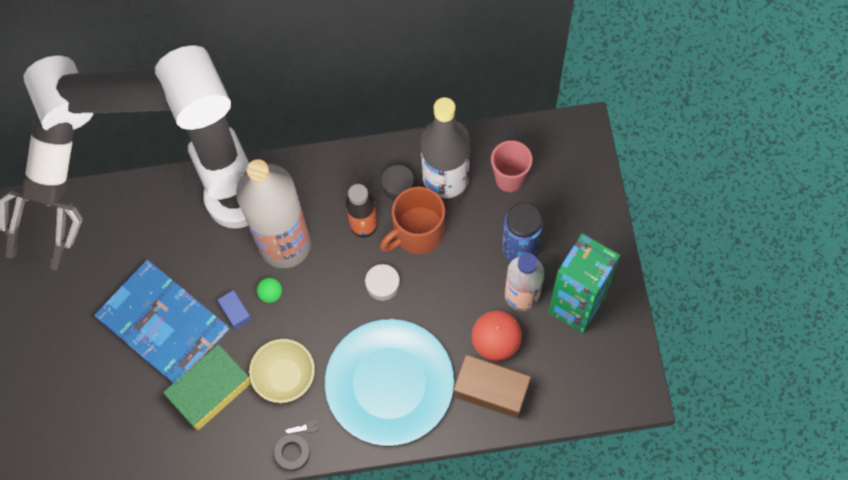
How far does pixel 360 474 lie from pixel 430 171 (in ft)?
3.500

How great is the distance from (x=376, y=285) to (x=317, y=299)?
4.02 inches

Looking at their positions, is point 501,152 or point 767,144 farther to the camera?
point 767,144

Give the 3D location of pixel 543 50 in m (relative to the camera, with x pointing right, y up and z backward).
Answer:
(0.245, 0.388, -2.590)

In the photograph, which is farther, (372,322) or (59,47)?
(59,47)

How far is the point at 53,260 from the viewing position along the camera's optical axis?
2.000 meters

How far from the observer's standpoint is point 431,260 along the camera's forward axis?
2.105 meters

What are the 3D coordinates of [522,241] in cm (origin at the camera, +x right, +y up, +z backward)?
(15.5, -0.2, -199.3)

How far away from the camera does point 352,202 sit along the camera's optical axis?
2002mm

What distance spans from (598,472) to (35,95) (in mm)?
1556

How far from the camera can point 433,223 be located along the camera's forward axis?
83.59 inches

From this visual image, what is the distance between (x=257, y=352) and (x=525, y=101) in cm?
104.1

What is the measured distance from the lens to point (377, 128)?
2.818m

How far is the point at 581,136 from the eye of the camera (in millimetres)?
2177

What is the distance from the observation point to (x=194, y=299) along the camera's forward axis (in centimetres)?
207.3

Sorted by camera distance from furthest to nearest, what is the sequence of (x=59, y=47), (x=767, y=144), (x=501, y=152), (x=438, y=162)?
1. (x=767, y=144)
2. (x=59, y=47)
3. (x=501, y=152)
4. (x=438, y=162)

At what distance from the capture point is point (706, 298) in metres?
2.983
